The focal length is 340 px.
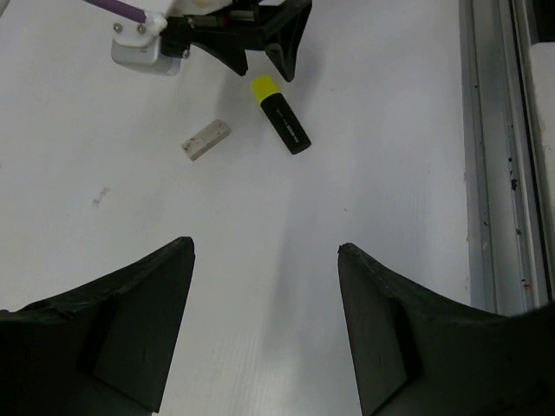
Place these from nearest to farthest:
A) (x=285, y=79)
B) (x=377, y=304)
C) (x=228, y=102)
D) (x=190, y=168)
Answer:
(x=377, y=304), (x=285, y=79), (x=190, y=168), (x=228, y=102)

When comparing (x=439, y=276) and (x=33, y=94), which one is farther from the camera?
(x=33, y=94)

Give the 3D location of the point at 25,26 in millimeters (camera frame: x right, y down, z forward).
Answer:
(-400, -293, 536)

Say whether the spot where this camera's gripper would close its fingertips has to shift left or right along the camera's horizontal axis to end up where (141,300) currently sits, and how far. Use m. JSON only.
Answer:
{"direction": "left", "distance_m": 0.033}

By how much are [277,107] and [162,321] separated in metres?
0.300

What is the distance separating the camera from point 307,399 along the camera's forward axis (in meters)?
0.275

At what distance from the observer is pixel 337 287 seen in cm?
30.4

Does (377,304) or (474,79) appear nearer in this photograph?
(377,304)

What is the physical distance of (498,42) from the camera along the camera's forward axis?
37.4cm

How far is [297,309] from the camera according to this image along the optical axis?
0.303 m

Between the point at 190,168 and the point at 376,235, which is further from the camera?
the point at 190,168

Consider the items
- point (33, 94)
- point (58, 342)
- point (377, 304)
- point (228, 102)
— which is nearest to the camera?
point (58, 342)

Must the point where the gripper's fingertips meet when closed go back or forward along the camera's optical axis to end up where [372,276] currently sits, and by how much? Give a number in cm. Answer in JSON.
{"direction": "back", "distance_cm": 4.9}

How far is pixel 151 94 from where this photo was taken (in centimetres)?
43.2

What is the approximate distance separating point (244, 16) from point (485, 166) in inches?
10.04

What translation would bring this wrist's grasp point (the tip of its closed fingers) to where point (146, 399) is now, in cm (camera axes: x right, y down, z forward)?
(-3.3, 4.0, -4.8)

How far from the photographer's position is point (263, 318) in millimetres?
305

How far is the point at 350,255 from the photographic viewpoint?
123mm

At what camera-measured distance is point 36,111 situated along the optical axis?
459 mm

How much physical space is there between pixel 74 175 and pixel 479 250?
1.450 ft

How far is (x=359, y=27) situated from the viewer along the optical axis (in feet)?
1.358

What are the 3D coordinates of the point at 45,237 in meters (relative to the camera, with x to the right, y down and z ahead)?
(-0.261, 0.030, 0.379)

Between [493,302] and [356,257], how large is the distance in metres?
0.227

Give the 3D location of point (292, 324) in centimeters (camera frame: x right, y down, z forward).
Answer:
(1.3, 10.0, 29.9)

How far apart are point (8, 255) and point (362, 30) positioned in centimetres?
48.9

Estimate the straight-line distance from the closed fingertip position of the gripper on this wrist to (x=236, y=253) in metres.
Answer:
0.188

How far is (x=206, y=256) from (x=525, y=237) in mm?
290
